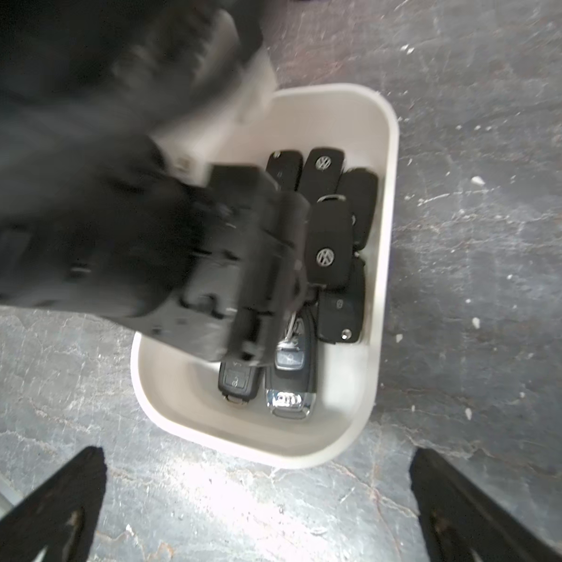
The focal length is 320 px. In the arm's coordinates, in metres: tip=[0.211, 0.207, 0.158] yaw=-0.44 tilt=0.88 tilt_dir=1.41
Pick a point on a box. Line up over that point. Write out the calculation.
Box: pixel (384, 233)
Spot straight below the gripper: (330, 434)
Offset right in the image ≈ 0.049 m
Offset up in the image ≈ 0.107 m
Image right, in the arm's axes = (cos(yaw), sin(yaw)) = (cos(-0.44), sin(-0.44)) = (0.905, -0.426)
Image up, in the arm's axes = (-sin(yaw), cos(yaw)) = (0.426, 0.905)
Move = offset right × image right + offset up × image up = 0.049 × (0.905, -0.426) + 0.107 × (0.426, 0.905) = (0.090, 0.076) m
Target = tip + move = (0.211, 0.207) + (0.090, 0.076) = (0.301, 0.283) m
Length of the move = √(0.090² + 0.076²) = 0.118 m
Lined up to begin with (within 0.02 m)? 0.118 ≥ 0.02, so no
